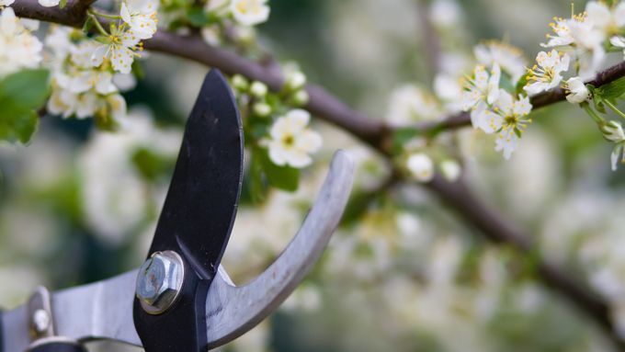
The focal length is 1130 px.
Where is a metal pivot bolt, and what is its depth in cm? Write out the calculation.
Location: (160, 281)
Edge pixels: (149, 312), (171, 251)
Apparent size = sqrt((171 - 149)^2 + (312 - 251)^2) = 65 px
Physical size ≈ 1.7 cm
Distance from the camera = focal length * physical size / apparent size = 1130 * 1.7 / 65 = 29.6 cm
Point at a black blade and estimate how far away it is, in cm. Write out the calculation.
Location: (205, 180)
Edge pixels: (196, 270), (221, 75)
Apparent size = sqrt((221 - 196)^2 + (270 - 75)^2) = 197 px
Physical size ≈ 5.2 cm
Distance from the camera = focal length * physical size / apparent size = 1130 * 5.2 / 197 = 29.8 cm
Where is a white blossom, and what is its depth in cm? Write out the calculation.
Location: (510, 121)
Edge pixels: (505, 157), (518, 96)
Apparent size = sqrt((518 - 505)^2 + (157 - 96)^2) = 62 px
Physical size ≈ 1.7 cm
Distance from the camera = focal length * physical size / apparent size = 1130 * 1.7 / 62 = 31.0 cm
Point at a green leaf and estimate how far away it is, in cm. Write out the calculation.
Location: (279, 174)
Edge pixels: (257, 153), (296, 187)
Apparent size = sqrt((296 - 257)^2 + (187 - 153)^2) = 52 px
Physical size ≈ 1.5 cm
Distance from the camera = focal length * physical size / apparent size = 1130 * 1.5 / 52 = 32.6 cm
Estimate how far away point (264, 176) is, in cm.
34.5
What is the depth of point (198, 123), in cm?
30.5
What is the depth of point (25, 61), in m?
0.32
